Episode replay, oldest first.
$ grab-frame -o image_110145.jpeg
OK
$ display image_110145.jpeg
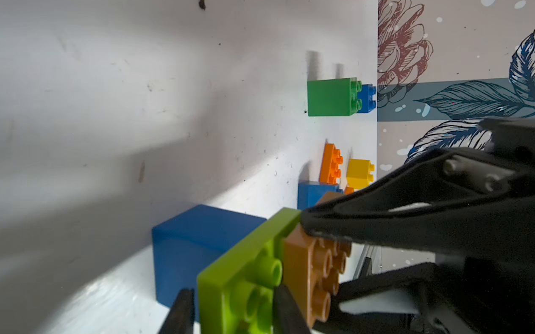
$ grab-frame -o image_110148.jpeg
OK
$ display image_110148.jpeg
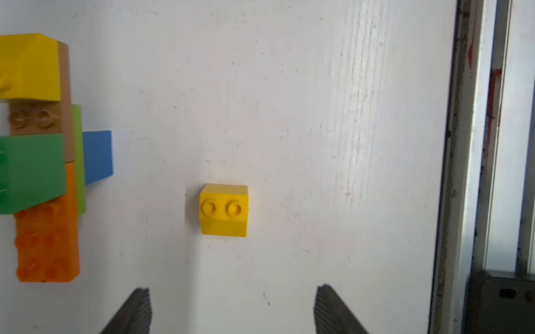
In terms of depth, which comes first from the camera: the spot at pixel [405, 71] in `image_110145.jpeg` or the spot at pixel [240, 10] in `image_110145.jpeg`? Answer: the spot at pixel [240, 10] in `image_110145.jpeg`
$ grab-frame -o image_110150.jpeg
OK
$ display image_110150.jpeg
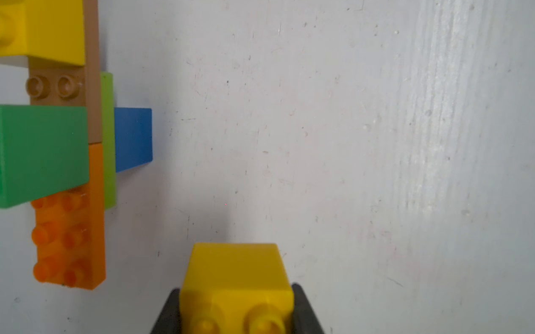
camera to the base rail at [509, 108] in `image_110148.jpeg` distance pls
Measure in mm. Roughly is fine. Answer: 218 millimetres
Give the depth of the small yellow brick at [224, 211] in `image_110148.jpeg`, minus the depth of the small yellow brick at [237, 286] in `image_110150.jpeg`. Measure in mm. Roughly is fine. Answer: 102 millimetres
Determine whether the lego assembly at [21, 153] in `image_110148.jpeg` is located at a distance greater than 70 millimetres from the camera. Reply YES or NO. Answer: YES
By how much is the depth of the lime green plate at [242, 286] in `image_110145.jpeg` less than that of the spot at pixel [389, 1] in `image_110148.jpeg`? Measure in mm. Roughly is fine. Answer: 114 millimetres
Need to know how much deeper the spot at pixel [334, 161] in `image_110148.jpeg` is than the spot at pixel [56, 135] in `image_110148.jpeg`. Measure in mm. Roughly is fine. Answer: 80 millimetres
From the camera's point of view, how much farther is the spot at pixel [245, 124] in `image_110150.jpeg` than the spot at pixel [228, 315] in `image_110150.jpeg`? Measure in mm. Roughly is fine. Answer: 84 millimetres
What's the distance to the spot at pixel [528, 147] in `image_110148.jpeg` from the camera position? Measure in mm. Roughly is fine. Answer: 225 millimetres
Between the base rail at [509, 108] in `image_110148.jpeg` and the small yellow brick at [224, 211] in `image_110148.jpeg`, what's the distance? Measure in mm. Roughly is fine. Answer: 206 millimetres
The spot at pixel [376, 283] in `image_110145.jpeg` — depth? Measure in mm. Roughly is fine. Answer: 151 millimetres
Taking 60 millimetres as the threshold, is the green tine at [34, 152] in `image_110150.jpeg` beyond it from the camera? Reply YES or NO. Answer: YES
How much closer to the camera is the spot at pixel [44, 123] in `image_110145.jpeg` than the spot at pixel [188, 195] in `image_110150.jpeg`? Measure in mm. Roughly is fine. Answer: 103 millimetres
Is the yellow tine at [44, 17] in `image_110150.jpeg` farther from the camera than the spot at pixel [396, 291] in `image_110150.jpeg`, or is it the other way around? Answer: the spot at pixel [396, 291] in `image_110150.jpeg`
